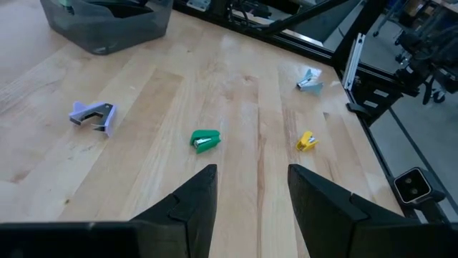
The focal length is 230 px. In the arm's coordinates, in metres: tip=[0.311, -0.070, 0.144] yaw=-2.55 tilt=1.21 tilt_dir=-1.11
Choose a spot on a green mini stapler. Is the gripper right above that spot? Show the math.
Green mini stapler: at (206, 140)
Where the gripper would land: below the picture
Gap right in the picture ≈ 0.000 m
Gap up in the picture ≈ 0.147 m
Picture right, in the arm's axes = (cos(yaw), sin(yaw)) = (cos(-2.55), sin(-2.55)) = (-0.830, -0.558)
Picture up, in the arm's axes = (-sin(yaw), cos(yaw)) = (0.558, -0.830)
Move = gap right × picture right + gap up × picture up = 0.000 × (-0.830, -0.558) + 0.147 × (0.558, -0.830) = (0.082, -0.122) m
Goal = tip + move = (0.311, -0.070) + (0.082, -0.122) = (0.393, -0.192) m
Distance to move = √(0.082² + (-0.122)²) = 0.147 m
Lined up (within 0.02 m)? 0.147 ≥ 0.02, so no
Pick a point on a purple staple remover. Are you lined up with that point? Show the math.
Purple staple remover: at (94, 114)
Where the gripper would land: below the picture
Gap right in the picture ≈ -0.138 m
Gap up in the picture ≈ 0.151 m
Picture right, in the arm's axes = (cos(yaw), sin(yaw)) = (cos(-2.55), sin(-2.55)) = (-0.830, -0.558)
Picture up, in the arm's axes = (-sin(yaw), cos(yaw)) = (0.558, -0.830)
Move = gap right × picture right + gap up × picture up = -0.138 × (-0.830, -0.558) + 0.151 × (0.558, -0.830) = (0.199, -0.048) m
Goal = tip + move = (0.311, -0.070) + (0.199, -0.048) = (0.510, -0.118) m
Distance to move = √(0.199² + (-0.048)²) = 0.205 m
Lined up (within 0.02 m)? 0.205 ≥ 0.02, so no
